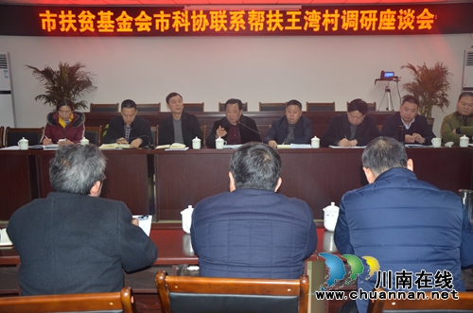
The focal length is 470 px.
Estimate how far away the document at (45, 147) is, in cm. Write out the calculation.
Endpoints: (28, 147), (58, 146)
Actual span ≈ 30.7 cm
Span in pixels = √((58 - 28)² + (147 - 146)²) = 30 px
Distance = focal length × actual span / span in pixels = 470 × 30.7 / 30 = 481.0 cm
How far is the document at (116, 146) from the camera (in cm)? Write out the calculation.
Endpoints: (99, 146), (130, 146)
Actual span ≈ 32.2 cm
Span in pixels = 130 - 99 = 31 px
Distance = focal length × actual span / span in pixels = 470 × 32.2 / 31 = 488.2 cm
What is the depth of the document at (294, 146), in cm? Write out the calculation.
Endpoints: (276, 146), (310, 145)
Actual span ≈ 36.4 cm
Span in pixels = √((310 - 276)² + (146 - 145)²) = 34 px
Distance = focal length × actual span / span in pixels = 470 × 36.4 / 34 = 503.2 cm
